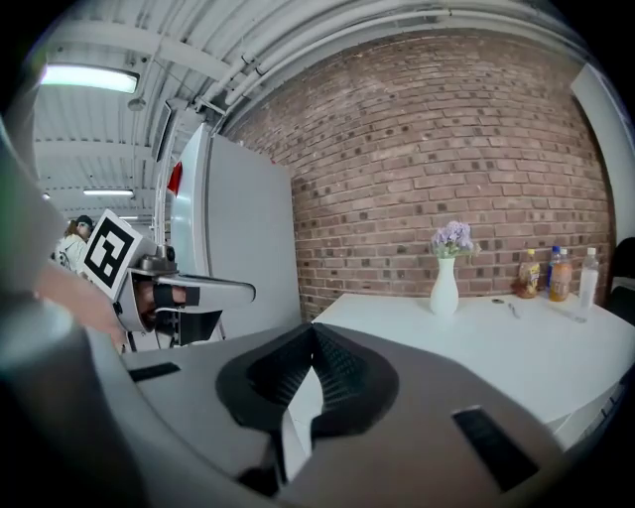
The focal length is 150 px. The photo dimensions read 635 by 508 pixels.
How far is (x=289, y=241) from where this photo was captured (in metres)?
0.822

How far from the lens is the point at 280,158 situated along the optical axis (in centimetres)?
96.4

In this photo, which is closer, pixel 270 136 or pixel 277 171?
pixel 277 171

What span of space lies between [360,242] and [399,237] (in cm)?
18.5

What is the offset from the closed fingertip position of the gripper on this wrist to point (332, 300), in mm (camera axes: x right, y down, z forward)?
(105, 223, 728)

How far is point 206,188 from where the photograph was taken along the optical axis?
16.82 inches

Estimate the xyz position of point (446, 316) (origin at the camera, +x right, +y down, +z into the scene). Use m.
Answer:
(0.451, 0.220, 0.395)

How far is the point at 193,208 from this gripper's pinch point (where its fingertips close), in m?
0.516

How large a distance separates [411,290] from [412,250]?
0.183 metres

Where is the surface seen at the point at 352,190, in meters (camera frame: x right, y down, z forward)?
(0.187, -0.311, 0.719)

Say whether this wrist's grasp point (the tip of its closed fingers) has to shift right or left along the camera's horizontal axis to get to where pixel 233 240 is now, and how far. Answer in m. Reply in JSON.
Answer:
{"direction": "left", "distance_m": 0.306}

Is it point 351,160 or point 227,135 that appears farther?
point 227,135

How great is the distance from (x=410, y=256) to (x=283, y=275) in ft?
2.038

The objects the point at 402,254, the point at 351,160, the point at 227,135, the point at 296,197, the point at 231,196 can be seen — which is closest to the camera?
the point at 231,196

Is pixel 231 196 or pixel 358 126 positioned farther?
pixel 358 126

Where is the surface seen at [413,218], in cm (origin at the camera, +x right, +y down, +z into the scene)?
(42.7, -14.7, 58.4)

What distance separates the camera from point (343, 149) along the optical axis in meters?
0.717

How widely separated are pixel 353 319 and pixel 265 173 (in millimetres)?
762

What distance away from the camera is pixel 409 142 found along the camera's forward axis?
0.540m

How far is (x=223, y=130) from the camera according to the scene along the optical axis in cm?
142.1

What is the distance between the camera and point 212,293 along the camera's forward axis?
0.135 m

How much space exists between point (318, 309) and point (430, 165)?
957 mm

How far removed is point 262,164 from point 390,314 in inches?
34.29

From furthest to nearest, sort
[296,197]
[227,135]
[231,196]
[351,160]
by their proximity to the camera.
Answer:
[227,135]
[296,197]
[351,160]
[231,196]

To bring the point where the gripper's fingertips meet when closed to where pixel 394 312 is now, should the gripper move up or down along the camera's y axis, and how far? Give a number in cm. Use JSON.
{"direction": "down", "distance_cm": 17.8}

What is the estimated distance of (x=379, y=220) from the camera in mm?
665

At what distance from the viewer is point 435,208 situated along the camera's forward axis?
1.737ft
